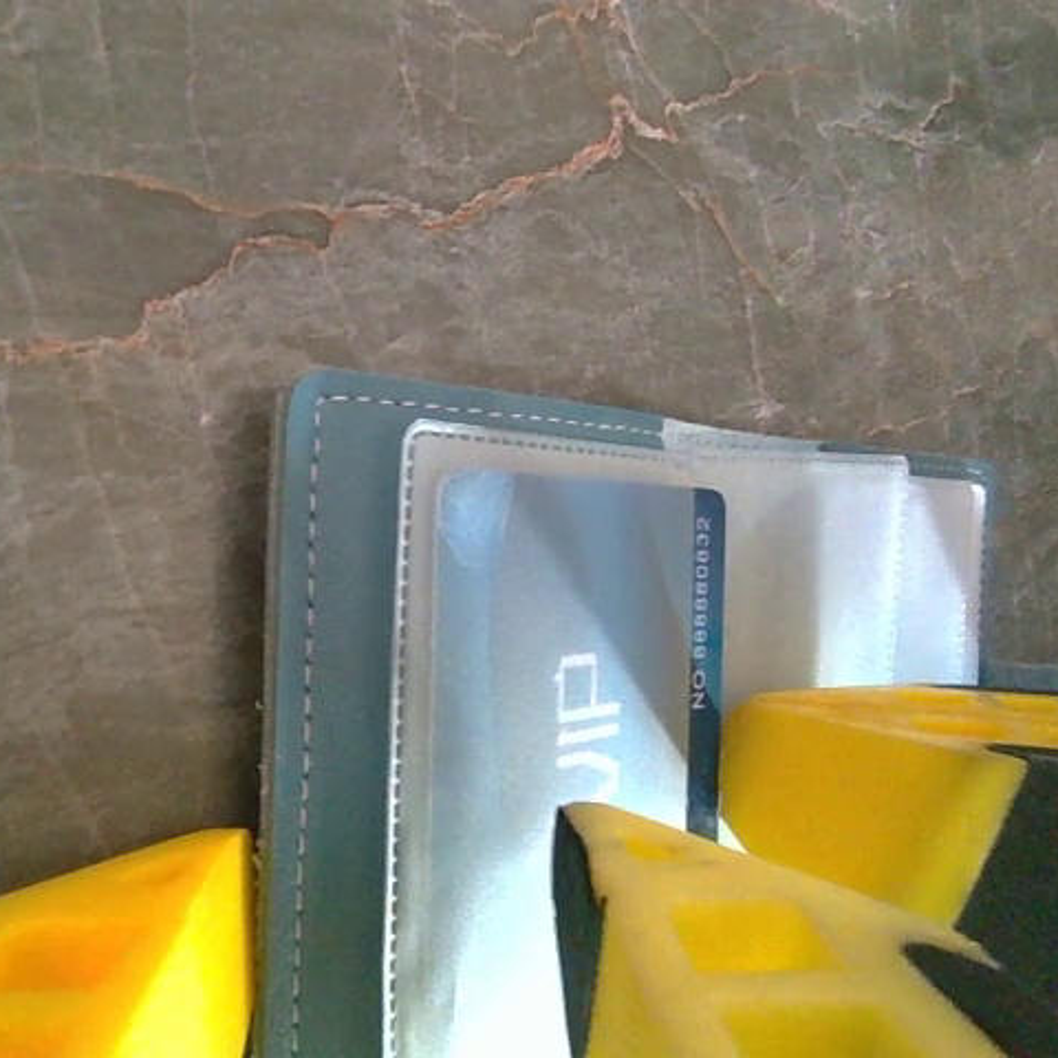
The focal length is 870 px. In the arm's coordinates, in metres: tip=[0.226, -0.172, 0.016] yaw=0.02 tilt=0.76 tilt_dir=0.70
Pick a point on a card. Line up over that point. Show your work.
Card: pixel (558, 664)
Going straight down, the gripper lands at: (411, 850)
Gap right in the picture ≈ 0.021 m
Gap up in the picture ≈ 0.019 m
Picture right, in the arm's axes = (cos(yaw), sin(yaw)) = (cos(0.02), sin(0.02)) = (1.000, 0.020)
Picture up, in the arm's axes = (-sin(yaw), cos(yaw)) = (-0.020, 1.000)
Move = gap right × picture right + gap up × picture up = 0.021 × (1.000, 0.020) + 0.019 × (-0.020, 1.000) = (0.021, 0.019) m
Target = tip + move = (0.226, -0.172) + (0.021, 0.019) = (0.247, -0.153) m
Distance to move = √(0.021² + 0.019²) = 0.028 m
Lined up to begin with (within 0.02 m)? 0.028 ≥ 0.02, so no
